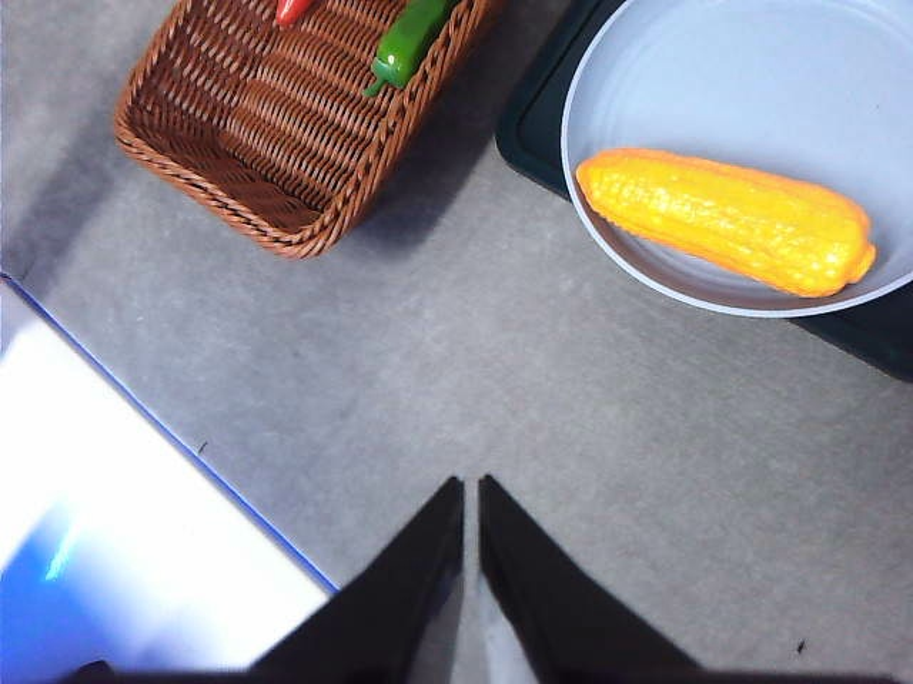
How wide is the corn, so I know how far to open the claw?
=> roughly 1.7 inches
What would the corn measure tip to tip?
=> roughly 5.3 inches
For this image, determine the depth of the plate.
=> roughly 13.3 inches
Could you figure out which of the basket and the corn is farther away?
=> the basket
